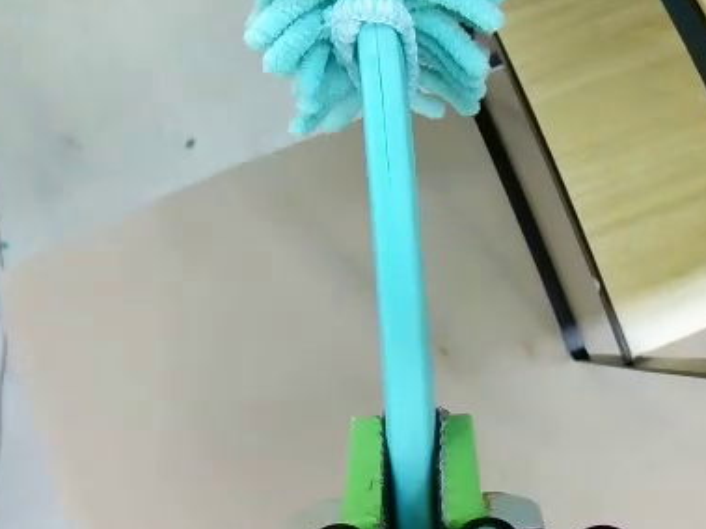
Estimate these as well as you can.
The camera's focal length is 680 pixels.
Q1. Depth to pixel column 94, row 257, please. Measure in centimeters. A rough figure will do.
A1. 49 centimeters

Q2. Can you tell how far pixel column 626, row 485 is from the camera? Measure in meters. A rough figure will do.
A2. 0.41 meters

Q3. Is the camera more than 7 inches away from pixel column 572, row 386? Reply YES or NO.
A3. YES

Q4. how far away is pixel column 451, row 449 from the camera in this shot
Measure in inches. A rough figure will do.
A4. 5 inches

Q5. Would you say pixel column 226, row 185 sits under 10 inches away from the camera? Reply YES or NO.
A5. NO

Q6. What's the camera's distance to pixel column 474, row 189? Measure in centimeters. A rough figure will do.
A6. 45 centimeters

